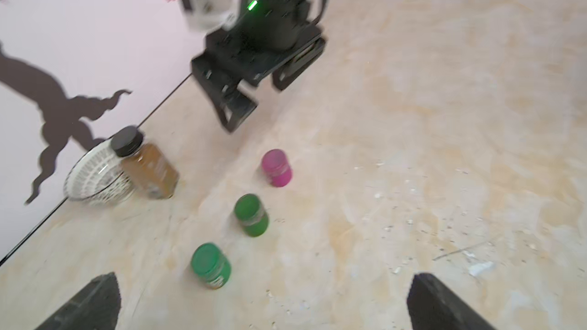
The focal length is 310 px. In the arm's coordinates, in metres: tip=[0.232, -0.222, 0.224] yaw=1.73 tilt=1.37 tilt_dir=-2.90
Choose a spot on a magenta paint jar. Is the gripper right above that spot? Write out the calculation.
Magenta paint jar: pixel (275, 164)
Going straight down, the gripper lands: below the picture
Error right in the picture ≈ -0.045 m
Error up in the picture ≈ 0.222 m
Picture right, in the arm's axes = (cos(yaw), sin(yaw)) = (cos(1.73), sin(1.73)) = (-0.159, 0.987)
Picture up, in the arm's axes = (-sin(yaw), cos(yaw)) = (-0.987, -0.159)
Move = error right · picture right + error up · picture up = -0.045 · (-0.159, 0.987) + 0.222 · (-0.987, -0.159) = (-0.212, -0.080) m
Target = tip + move = (0.232, -0.222) + (-0.212, -0.080) = (0.020, -0.302) m
Length of the move = √((-0.212)² + (-0.080)²) = 0.227 m
Lined up (within 0.02 m)? 0.227 ≥ 0.02, so no
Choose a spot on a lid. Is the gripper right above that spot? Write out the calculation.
Lid: pixel (208, 255)
Going straight down, the gripper lands: below the picture
Error right in the picture ≈ -0.122 m
Error up in the picture ≈ 0.122 m
Picture right, in the arm's axes = (cos(yaw), sin(yaw)) = (cos(1.73), sin(1.73)) = (-0.159, 0.987)
Picture up, in the arm's axes = (-sin(yaw), cos(yaw)) = (-0.987, -0.159)
Move = error right · picture right + error up · picture up = -0.122 · (-0.159, 0.987) + 0.122 · (-0.987, -0.159) = (-0.101, -0.140) m
Target = tip + move = (0.232, -0.222) + (-0.101, -0.140) = (0.131, -0.362) m
Length of the move = √((-0.101)² + (-0.140)²) = 0.173 m
Lined up (within 0.02 m)? 0.173 ≥ 0.02, so no
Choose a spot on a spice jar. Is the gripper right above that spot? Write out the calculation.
Spice jar: pixel (147, 168)
Going straight down, the gripper lands: below the picture
Error right in the picture ≈ -0.213 m
Error up in the picture ≈ 0.237 m
Picture right, in the arm's axes = (cos(yaw), sin(yaw)) = (cos(1.73), sin(1.73)) = (-0.159, 0.987)
Picture up, in the arm's axes = (-sin(yaw), cos(yaw)) = (-0.987, -0.159)
Move = error right · picture right + error up · picture up = -0.213 · (-0.159, 0.987) + 0.237 · (-0.987, -0.159) = (-0.200, -0.248) m
Target = tip + move = (0.232, -0.222) + (-0.200, -0.248) = (0.032, -0.470) m
Length of the move = √((-0.200)² + (-0.248)²) = 0.319 m
Lined up (within 0.02 m)? 0.319 ≥ 0.02, so no
